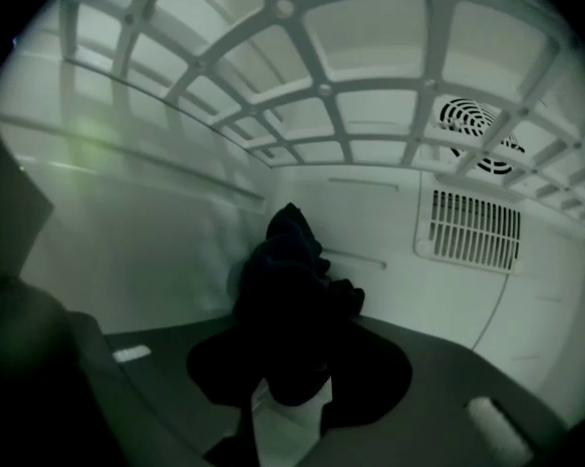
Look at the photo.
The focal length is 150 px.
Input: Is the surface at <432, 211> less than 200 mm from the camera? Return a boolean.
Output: True
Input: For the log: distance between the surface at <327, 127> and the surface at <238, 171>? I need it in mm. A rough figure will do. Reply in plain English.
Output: Around 66 mm.
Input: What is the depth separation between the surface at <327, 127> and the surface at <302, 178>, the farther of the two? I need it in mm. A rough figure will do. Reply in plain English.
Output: 68 mm more distance.
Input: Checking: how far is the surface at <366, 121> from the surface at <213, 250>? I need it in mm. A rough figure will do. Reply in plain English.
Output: approx 159 mm
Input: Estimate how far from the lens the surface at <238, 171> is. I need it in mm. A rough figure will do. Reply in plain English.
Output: Roughly 101 mm from the viewpoint.
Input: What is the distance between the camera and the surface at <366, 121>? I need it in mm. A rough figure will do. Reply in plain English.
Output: About 105 mm from the camera.
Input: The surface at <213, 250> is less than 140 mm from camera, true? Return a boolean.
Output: True
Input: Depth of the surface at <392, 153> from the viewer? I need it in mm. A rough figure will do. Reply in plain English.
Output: Roughly 94 mm from the viewpoint.
